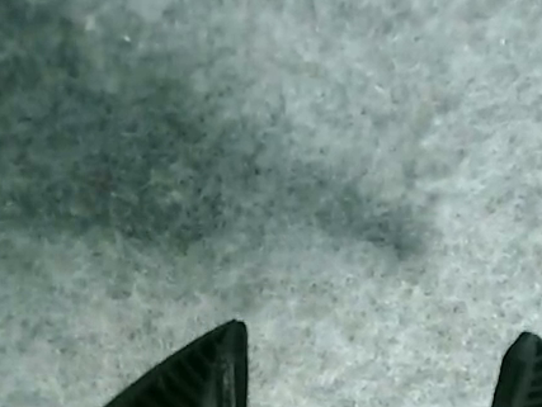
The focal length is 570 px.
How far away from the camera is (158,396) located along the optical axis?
0.099 metres

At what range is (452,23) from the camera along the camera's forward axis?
0.134 metres

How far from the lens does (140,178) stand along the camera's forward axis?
0.462 ft

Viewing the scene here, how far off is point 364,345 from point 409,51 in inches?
2.91

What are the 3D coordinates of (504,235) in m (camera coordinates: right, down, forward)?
(0.058, 0.008, 0.141)

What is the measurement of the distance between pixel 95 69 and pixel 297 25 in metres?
0.048

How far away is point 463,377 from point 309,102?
3.24 inches

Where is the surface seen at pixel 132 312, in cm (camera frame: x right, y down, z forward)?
(-3.5, 2.8, 14.6)

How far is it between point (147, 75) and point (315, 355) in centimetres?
8.1

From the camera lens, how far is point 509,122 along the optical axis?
0.137 metres

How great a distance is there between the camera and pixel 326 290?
0.144 metres

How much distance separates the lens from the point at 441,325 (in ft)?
0.476

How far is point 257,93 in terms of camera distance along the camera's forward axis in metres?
0.137

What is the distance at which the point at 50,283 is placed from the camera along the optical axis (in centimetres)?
14.5

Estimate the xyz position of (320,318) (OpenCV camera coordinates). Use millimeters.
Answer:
(13, 30, 145)

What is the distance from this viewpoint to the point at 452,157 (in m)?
0.138

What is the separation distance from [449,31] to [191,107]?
6.3cm

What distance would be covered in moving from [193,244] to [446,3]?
8.3 centimetres
